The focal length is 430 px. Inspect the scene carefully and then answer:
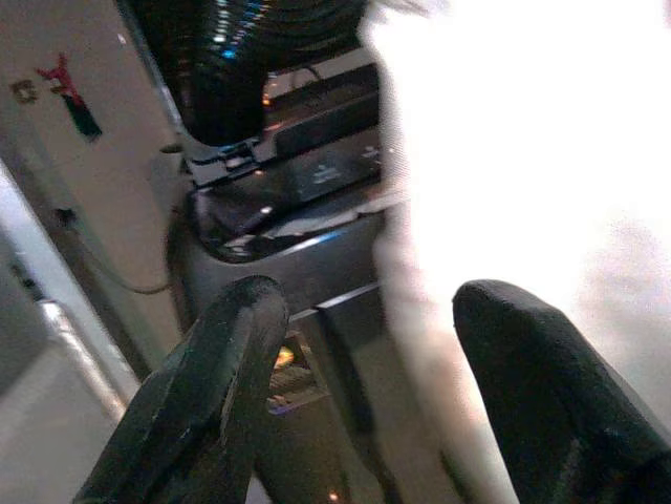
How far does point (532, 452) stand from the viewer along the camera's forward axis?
0.072m

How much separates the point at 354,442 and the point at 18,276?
0.307 m

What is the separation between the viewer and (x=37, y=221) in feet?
0.828

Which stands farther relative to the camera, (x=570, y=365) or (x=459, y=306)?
(x=459, y=306)

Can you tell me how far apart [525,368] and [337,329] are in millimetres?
300

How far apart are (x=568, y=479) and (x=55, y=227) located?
29.7 centimetres

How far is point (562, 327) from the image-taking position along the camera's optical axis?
0.238 feet

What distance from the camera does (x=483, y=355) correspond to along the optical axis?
92 millimetres

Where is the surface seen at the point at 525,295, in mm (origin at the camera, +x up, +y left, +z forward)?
(-8, -37, 83)

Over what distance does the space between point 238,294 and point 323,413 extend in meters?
0.335

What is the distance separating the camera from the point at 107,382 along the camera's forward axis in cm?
26.4

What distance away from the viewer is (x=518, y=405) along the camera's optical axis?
0.252 ft

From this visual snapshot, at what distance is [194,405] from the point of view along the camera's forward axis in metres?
0.061

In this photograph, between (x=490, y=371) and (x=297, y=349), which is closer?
(x=490, y=371)

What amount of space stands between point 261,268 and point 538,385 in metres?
0.295

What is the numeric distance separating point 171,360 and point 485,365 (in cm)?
6.3

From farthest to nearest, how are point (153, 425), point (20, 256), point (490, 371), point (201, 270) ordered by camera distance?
point (201, 270) → point (20, 256) → point (490, 371) → point (153, 425)

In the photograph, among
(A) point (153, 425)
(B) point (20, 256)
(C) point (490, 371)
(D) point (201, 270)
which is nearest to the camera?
(A) point (153, 425)

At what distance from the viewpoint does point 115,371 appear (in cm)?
27.4

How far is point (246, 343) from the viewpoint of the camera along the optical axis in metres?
0.071

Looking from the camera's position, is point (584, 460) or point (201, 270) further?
point (201, 270)

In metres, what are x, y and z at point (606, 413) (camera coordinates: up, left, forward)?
(-0.023, -0.038, 0.060)

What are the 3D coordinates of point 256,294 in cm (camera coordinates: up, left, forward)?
(-0.8, 1.6, 8.2)
